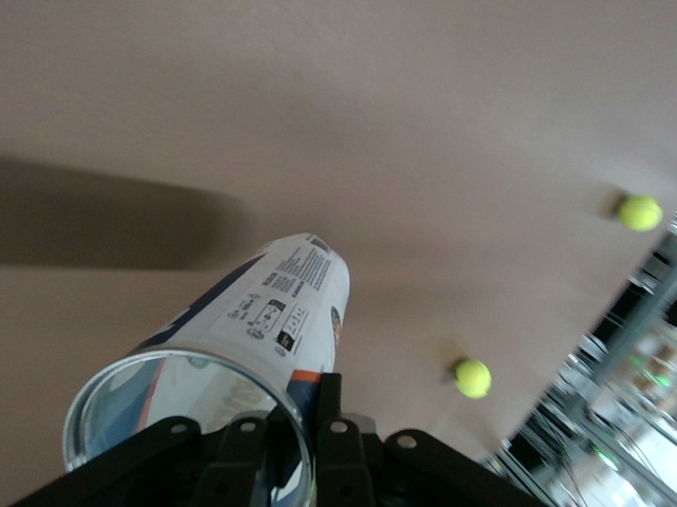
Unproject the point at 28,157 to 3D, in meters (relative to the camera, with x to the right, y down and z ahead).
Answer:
(-0.199, -0.064, 0.257)

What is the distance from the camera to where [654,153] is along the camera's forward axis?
0.775 m

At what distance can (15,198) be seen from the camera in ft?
0.869

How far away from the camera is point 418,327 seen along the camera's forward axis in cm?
63.2

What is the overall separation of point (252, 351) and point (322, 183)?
0.275m

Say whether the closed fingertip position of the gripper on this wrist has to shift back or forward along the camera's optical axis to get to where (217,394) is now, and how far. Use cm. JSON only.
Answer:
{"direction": "forward", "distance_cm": 2.7}

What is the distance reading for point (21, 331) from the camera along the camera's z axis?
0.310 metres

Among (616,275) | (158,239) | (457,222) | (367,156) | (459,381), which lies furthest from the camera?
(616,275)

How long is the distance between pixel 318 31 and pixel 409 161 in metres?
0.170

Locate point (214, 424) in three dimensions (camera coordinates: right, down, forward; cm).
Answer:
(-5.7, 7.4, 18.3)

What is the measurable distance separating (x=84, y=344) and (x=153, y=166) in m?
0.168

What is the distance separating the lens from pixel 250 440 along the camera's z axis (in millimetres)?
111

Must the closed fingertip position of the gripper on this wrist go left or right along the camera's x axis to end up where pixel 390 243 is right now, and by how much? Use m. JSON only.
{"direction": "right", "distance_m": 0.069}

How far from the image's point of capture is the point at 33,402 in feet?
1.136

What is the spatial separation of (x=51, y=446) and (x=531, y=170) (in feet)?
2.123

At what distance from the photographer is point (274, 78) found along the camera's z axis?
0.316 meters

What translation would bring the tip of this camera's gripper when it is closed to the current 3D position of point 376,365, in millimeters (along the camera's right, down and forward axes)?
(62, 102, 457)

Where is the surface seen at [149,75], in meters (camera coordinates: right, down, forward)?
(-0.128, -0.122, 0.271)

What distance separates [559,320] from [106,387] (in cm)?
103.5

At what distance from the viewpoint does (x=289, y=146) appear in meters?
0.353

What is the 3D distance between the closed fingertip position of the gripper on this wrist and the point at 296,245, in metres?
0.108

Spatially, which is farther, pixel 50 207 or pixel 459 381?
pixel 459 381

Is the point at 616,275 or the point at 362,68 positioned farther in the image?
the point at 616,275

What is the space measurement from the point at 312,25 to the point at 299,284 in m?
0.223

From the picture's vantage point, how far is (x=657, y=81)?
0.637 metres

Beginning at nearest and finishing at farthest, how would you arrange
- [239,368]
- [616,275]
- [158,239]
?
[239,368] < [158,239] < [616,275]

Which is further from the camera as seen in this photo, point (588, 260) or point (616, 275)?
point (616, 275)
